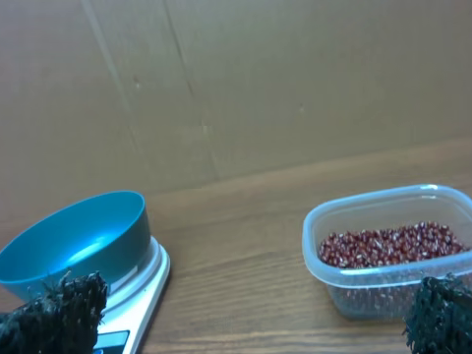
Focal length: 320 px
### Which side edge of the frame is the blue bowl @ (90, 239) farthest from: left or right?
a. right
b. left
a

### Would it be wrong to say the part of the white scale @ (137, 290) is in the right half of the picture?
a. no
b. yes
b

